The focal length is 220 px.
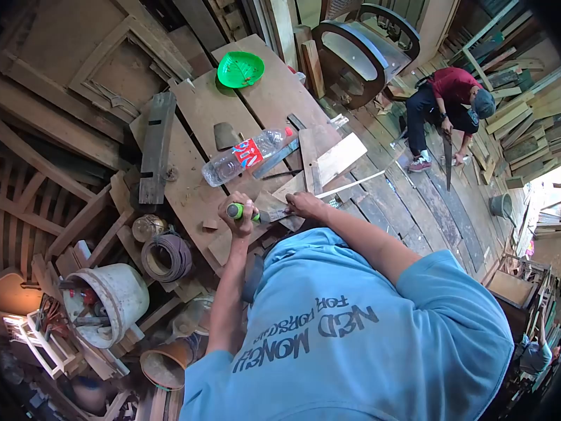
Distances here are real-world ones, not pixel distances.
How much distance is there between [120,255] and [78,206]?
46.5cm

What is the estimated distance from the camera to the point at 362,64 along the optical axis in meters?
1.026

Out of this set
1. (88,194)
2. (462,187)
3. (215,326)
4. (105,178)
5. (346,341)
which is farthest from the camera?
(462,187)

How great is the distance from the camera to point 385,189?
143.7 cm

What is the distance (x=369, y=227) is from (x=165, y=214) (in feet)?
2.399

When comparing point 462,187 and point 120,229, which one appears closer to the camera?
point 120,229

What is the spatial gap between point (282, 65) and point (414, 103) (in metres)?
1.195

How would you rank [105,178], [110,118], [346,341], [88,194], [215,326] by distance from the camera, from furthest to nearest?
[105,178]
[88,194]
[110,118]
[215,326]
[346,341]

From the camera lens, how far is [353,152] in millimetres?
723

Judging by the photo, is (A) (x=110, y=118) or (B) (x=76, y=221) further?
(B) (x=76, y=221)

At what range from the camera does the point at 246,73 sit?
722 mm

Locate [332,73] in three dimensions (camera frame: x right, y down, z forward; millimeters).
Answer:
(392, -998, 1320)

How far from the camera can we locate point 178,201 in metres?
0.717

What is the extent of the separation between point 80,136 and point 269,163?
2.761ft

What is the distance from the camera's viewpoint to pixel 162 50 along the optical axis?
1.941 feet

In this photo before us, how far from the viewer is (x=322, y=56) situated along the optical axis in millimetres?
1155

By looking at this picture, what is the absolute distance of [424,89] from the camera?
4.423 feet

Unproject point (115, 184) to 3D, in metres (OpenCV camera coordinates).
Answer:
(-0.772, -0.129, 0.794)

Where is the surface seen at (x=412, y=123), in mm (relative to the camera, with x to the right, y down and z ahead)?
(1017, -664, 1332)

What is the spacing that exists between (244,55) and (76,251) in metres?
1.399

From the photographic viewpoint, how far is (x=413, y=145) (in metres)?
1.395

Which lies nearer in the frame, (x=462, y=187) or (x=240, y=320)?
(x=240, y=320)

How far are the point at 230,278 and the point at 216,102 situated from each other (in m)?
0.636
